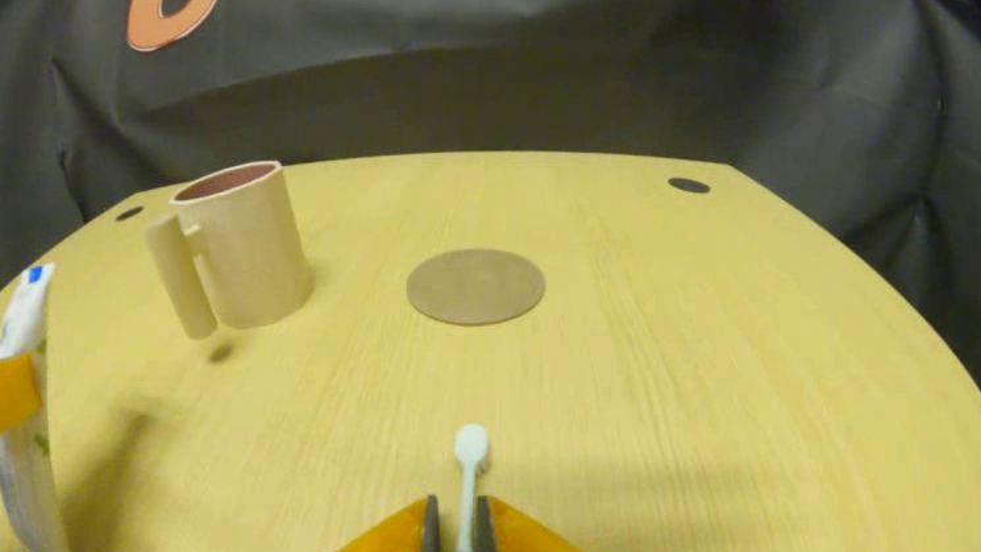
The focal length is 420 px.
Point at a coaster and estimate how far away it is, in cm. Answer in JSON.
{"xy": [478, 286], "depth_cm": 27.1}
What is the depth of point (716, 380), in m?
0.191
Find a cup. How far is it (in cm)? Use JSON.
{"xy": [227, 249], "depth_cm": 20.4}
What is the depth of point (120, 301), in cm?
28.2
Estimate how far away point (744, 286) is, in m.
0.261
